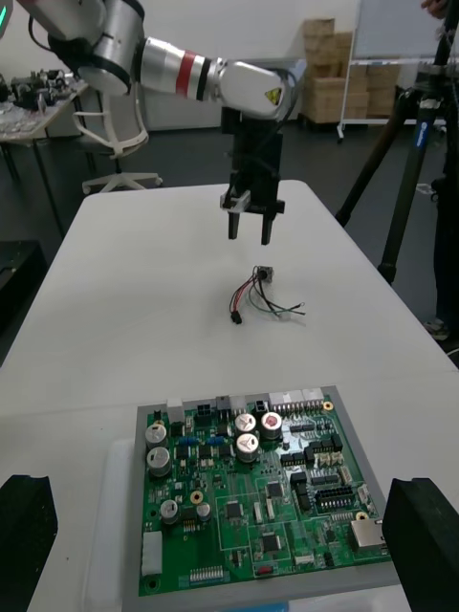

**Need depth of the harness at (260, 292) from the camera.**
74 centimeters

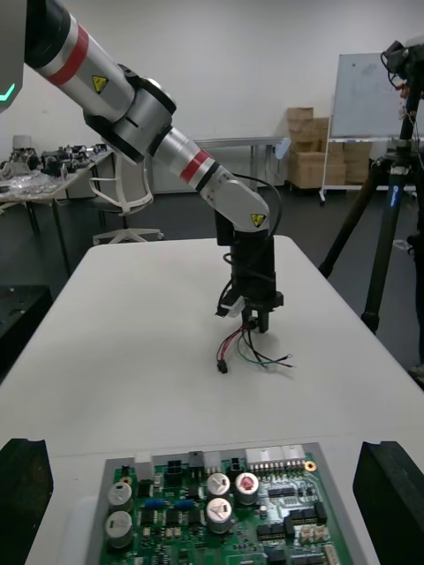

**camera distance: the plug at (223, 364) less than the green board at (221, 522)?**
no

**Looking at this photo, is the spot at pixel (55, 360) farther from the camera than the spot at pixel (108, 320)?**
no

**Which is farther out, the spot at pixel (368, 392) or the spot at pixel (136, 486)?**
the spot at pixel (368, 392)

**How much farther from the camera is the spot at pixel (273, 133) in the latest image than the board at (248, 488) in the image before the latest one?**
428 centimeters

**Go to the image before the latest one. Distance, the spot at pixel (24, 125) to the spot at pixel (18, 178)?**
152 centimeters

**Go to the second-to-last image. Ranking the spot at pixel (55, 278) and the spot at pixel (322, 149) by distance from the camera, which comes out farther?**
the spot at pixel (322, 149)

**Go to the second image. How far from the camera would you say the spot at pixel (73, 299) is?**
88 centimeters

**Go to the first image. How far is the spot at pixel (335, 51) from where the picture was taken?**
405 centimeters

